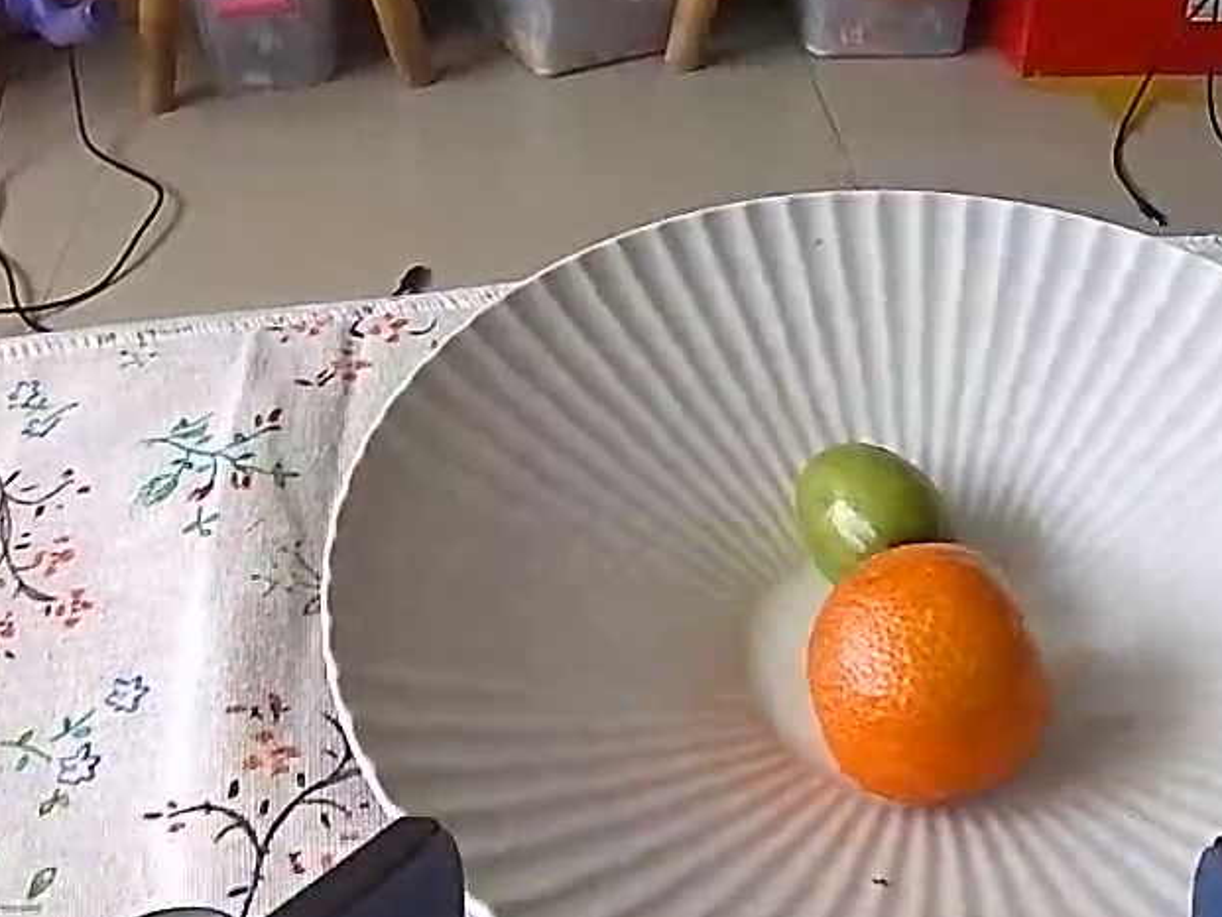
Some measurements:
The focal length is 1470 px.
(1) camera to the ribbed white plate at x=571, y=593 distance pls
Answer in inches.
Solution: 10.0 inches
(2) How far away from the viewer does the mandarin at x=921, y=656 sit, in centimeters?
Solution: 22.3 centimeters
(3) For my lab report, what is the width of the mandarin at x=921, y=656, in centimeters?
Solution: 3.5 centimeters
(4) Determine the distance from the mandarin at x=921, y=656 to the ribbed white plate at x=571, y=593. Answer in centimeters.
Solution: 6.8 centimeters
